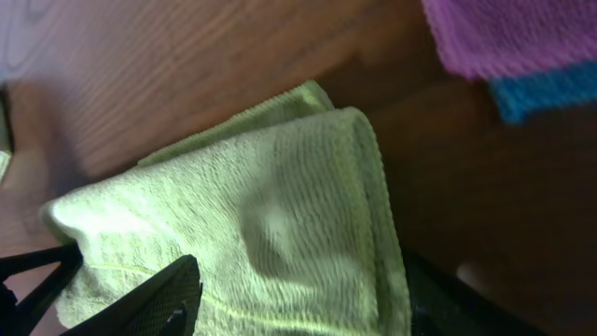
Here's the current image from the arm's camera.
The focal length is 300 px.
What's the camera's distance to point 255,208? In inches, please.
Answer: 4.1 in
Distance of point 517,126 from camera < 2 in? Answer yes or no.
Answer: No
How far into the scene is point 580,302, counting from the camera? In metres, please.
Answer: 0.072 m
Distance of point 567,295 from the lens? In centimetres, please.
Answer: 7.3 cm
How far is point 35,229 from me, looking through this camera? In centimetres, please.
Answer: 34.7 cm
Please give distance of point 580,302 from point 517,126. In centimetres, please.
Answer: 4.4 cm
